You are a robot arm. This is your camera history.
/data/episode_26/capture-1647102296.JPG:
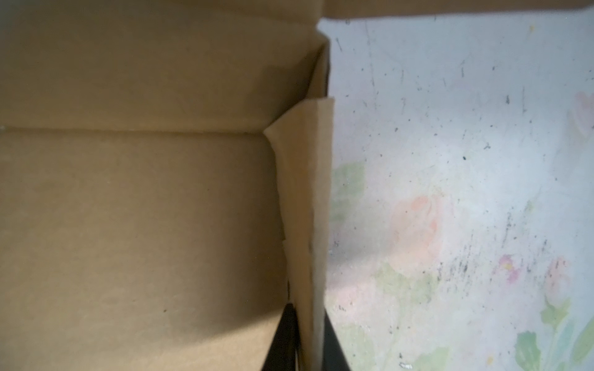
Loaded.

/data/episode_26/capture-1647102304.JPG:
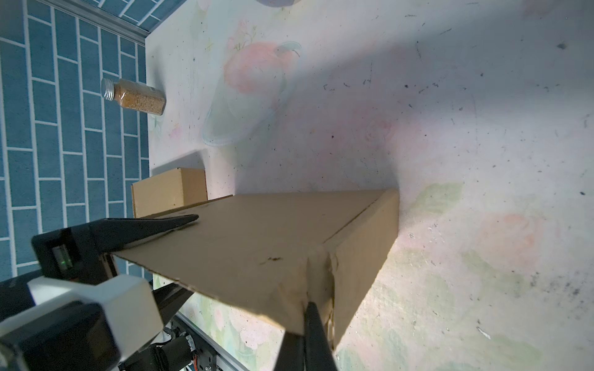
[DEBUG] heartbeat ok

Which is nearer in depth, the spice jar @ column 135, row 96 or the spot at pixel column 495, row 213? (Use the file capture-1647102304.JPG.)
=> The spot at pixel column 495, row 213.
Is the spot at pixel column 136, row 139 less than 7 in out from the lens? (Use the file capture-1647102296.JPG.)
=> Yes.
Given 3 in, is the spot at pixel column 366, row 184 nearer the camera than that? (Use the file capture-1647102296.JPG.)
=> No.
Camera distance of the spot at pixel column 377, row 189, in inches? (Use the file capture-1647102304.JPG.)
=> 9.7 in.
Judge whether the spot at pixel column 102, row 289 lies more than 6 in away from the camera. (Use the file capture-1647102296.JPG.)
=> No.
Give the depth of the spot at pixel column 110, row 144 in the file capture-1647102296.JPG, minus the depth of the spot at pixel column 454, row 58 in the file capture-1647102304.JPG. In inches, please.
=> -4.7 in.
